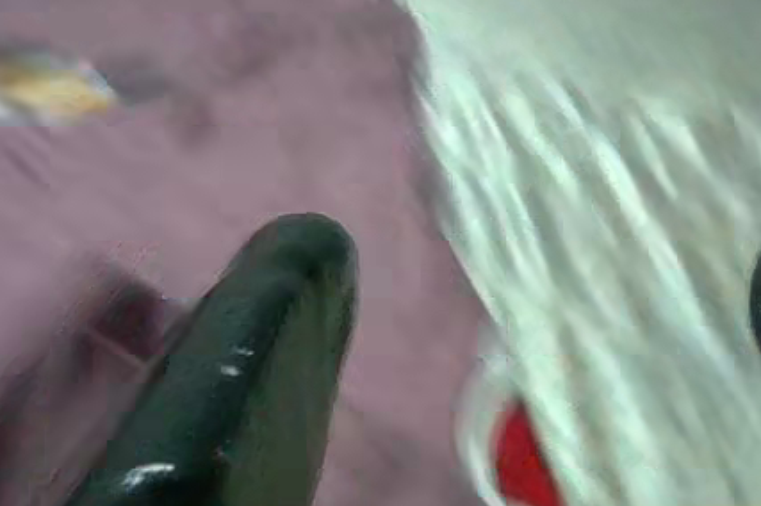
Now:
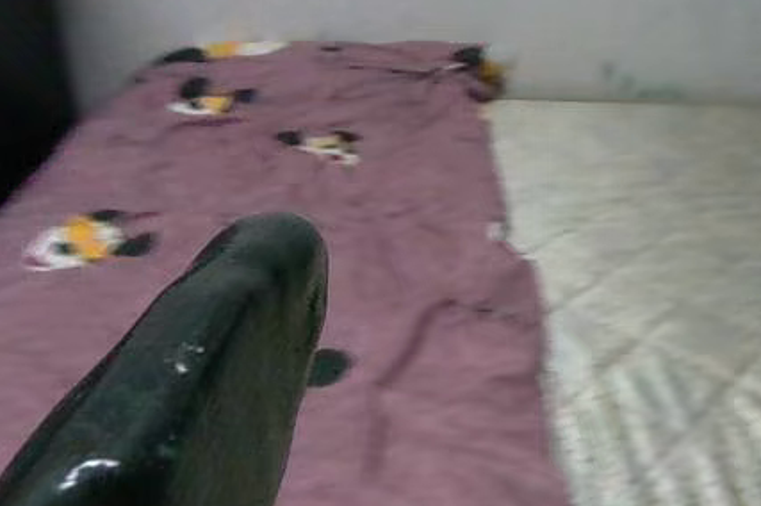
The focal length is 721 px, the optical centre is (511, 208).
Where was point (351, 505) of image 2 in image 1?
[158, 177]
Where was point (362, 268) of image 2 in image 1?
[207, 14]
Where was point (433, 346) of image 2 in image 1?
[286, 64]
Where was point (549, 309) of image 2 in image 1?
[433, 52]
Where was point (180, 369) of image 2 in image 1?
on the gripper
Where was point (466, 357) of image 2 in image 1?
[324, 70]
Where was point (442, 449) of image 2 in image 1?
[283, 130]
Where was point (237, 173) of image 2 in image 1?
out of view
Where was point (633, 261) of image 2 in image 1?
[531, 20]
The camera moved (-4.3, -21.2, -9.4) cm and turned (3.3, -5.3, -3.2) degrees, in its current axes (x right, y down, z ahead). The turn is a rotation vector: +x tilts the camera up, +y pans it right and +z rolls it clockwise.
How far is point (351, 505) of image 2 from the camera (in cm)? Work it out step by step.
Match in image 1: (158, 177)
Lens distortion: small
Without the rotation = (158, 177) rotated by (-3.3, 5.3, 3.2) degrees = (239, 202)
Disparity in y = 202 - 505 = -303 px
Pixels from centre = 202 - 208 = -6 px
Depth = (focal length * move down - pixels from centre * move ahead) / disparity = (721 * (-21.2) - (-6) * (-9.4)) / (-303) = (-15285.2 - 56.4) / (-303) = -15341.6 / (-303) = 50.6 cm
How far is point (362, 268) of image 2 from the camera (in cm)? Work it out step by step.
Match in image 1: (207, 14)
Lens distortion: small
Without the rotation = (207, 14) rotated by (-3.3, 5.3, 3.2) degrees = (296, 49)
Disparity in y = 49 - 268 = -219 px
Pixels from centre = 49 - 208 = -159 px
Depth = (focal length * move down - pixels from centre * move ahead) / disparity = (721 * (-21.2) - (-159) * (-9.4)) / (-219) = (-15285.2 - 1494.6) / (-219) = -16779.8 / (-219) = 76.6 cm
